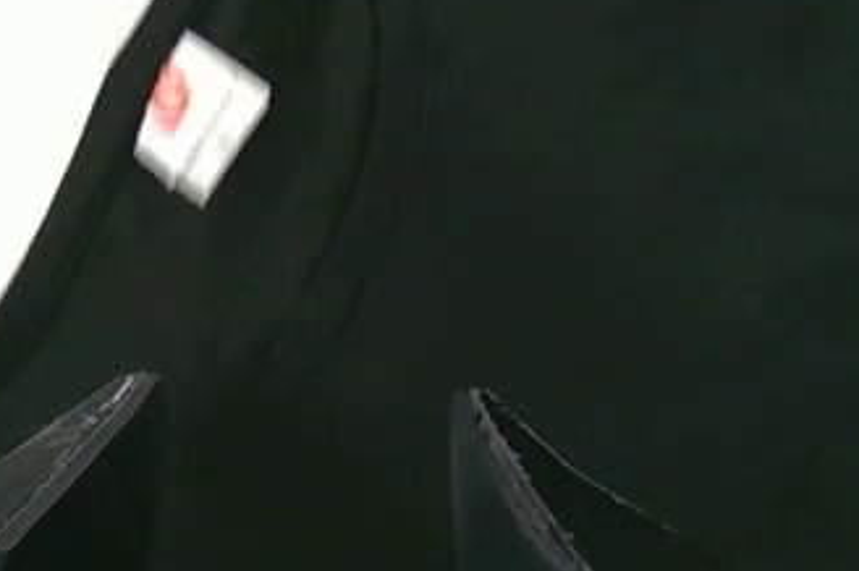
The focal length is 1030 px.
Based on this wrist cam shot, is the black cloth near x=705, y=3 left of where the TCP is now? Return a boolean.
False
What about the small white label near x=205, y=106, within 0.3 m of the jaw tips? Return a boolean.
True
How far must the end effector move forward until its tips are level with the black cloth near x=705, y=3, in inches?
5.6 in
